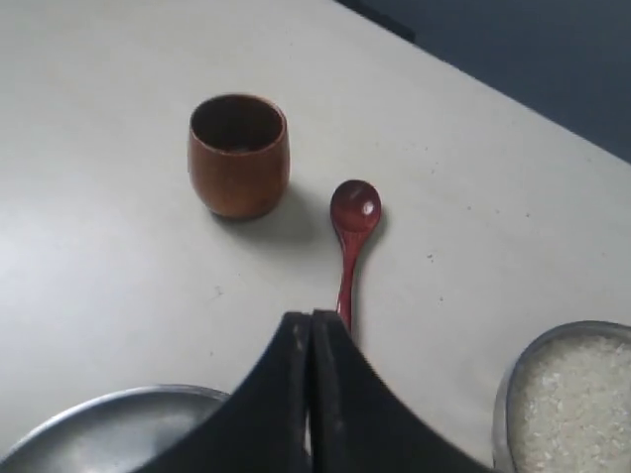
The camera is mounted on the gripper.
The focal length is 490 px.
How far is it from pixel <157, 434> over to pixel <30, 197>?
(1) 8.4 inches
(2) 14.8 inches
1
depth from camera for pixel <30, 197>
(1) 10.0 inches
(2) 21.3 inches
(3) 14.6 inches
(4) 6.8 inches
3
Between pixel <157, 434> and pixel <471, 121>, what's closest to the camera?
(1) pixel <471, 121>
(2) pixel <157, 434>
2
